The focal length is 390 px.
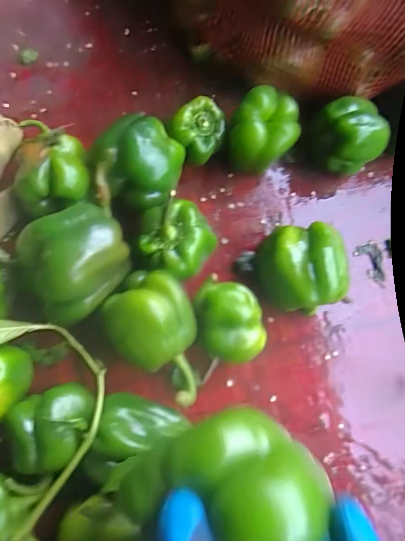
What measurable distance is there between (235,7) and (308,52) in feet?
0.307

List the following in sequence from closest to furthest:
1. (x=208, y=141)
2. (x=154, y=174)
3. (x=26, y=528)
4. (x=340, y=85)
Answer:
(x=26, y=528) → (x=154, y=174) → (x=208, y=141) → (x=340, y=85)

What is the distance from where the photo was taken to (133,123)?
368 mm

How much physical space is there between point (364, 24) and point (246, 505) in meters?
0.443

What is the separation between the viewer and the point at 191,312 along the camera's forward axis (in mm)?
362

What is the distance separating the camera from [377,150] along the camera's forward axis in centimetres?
43.4

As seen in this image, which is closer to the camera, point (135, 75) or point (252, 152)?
point (252, 152)

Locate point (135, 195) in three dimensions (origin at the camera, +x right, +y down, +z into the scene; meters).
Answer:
(-0.067, -0.075, 0.383)

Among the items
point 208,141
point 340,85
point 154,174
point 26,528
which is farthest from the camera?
point 340,85

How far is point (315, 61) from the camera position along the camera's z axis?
0.437 m

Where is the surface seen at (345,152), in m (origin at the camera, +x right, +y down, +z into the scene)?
(0.161, -0.133, 0.434)

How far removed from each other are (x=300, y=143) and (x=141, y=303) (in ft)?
0.919

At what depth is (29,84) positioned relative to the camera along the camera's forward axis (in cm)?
47.2

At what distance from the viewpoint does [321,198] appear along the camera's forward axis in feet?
1.569

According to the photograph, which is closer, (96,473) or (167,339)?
(96,473)

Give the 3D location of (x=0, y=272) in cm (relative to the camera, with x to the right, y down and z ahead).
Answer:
(-17.0, 0.2, 32.3)

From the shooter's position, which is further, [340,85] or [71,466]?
[340,85]

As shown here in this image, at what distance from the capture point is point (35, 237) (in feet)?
0.999

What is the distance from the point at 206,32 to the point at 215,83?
0.056m

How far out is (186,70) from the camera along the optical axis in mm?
479

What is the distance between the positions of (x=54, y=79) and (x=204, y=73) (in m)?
0.185

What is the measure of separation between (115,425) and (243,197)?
28.8 cm

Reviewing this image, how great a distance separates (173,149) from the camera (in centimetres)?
37.9
